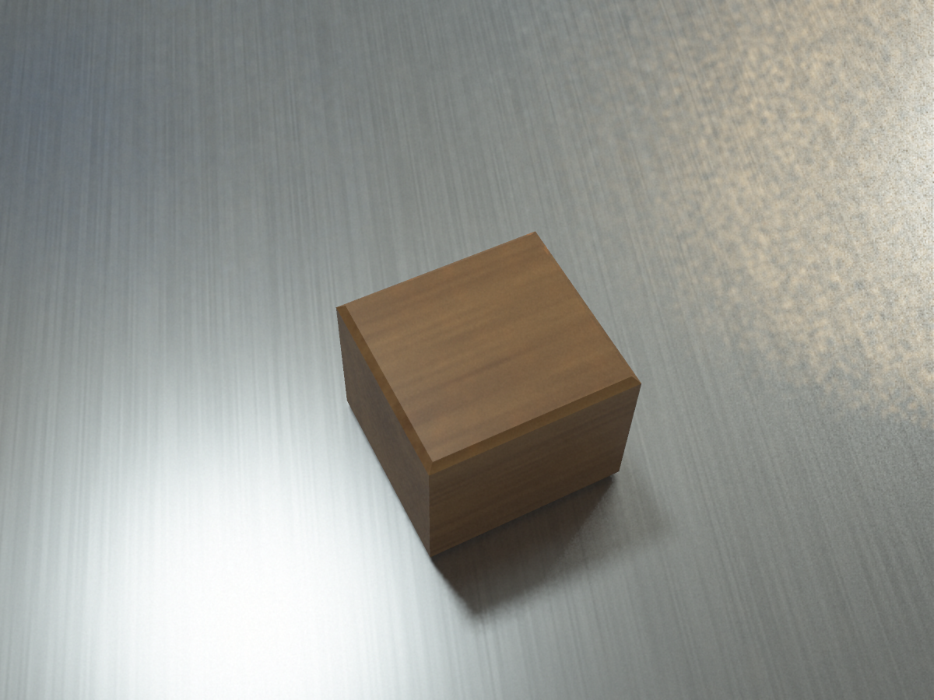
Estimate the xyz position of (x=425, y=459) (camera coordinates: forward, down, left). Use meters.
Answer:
(0.196, 0.018, 0.007)

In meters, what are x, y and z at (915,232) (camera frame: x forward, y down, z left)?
(0.269, -0.026, -0.101)

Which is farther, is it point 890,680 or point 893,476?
point 893,476

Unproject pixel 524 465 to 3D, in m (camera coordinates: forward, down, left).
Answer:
(0.209, 0.020, -0.010)

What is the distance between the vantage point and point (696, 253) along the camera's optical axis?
26.4 centimetres

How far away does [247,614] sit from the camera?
215 millimetres

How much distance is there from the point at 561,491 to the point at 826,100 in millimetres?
130

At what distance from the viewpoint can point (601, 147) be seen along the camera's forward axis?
28.2cm

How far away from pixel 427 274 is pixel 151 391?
65mm

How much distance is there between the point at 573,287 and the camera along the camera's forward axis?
0.712 feet

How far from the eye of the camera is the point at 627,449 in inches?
9.29

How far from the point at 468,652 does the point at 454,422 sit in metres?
0.043

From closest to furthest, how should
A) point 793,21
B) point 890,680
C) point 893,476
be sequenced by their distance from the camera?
point 890,680 → point 893,476 → point 793,21

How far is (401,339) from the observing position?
0.684 ft

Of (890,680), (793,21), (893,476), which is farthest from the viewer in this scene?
(793,21)

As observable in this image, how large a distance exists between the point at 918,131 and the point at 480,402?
149 mm

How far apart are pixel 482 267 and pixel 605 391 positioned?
33 mm

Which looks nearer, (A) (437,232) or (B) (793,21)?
(A) (437,232)

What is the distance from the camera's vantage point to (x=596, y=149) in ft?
0.925

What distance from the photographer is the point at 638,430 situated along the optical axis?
0.238 metres

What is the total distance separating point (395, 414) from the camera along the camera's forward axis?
20.1 cm

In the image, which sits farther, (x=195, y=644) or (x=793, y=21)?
(x=793, y=21)

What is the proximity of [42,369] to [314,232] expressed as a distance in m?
0.064
